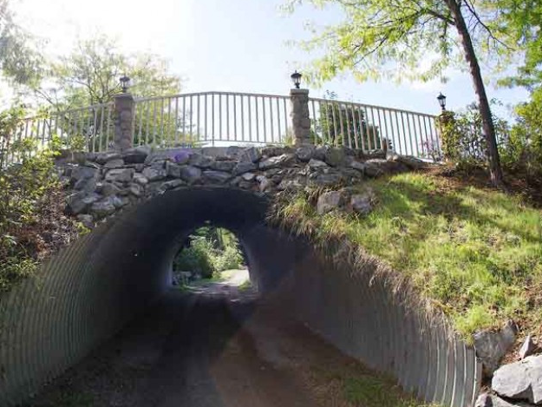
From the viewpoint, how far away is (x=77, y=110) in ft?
34.5

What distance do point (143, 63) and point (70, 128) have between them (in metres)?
22.7

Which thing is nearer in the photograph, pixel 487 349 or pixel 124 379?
pixel 487 349

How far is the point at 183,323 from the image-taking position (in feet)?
47.7

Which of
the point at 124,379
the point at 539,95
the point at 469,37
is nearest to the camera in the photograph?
the point at 124,379

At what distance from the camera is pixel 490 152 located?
10.5 metres

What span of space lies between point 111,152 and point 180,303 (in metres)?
9.39

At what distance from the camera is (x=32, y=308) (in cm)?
740

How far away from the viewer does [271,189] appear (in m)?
10.3

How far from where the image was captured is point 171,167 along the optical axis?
33.2 feet

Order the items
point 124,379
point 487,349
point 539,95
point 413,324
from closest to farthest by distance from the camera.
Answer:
1. point 487,349
2. point 413,324
3. point 124,379
4. point 539,95

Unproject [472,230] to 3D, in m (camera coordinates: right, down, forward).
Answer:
(3.02, 0.41, 8.41)

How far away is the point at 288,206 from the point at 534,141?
552 centimetres

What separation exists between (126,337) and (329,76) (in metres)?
7.74

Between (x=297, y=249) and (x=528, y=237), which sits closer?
(x=528, y=237)

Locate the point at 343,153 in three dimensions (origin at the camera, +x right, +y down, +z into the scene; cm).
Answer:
(145, -102, 1096)

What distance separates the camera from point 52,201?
8684 mm

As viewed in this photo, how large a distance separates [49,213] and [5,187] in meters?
1.51

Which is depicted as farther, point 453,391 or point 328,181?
point 328,181

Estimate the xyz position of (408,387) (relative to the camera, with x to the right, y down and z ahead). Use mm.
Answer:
(1808, 2442, 7271)

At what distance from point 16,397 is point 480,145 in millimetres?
9908

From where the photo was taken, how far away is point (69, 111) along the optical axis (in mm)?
10498

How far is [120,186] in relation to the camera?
9.68 m
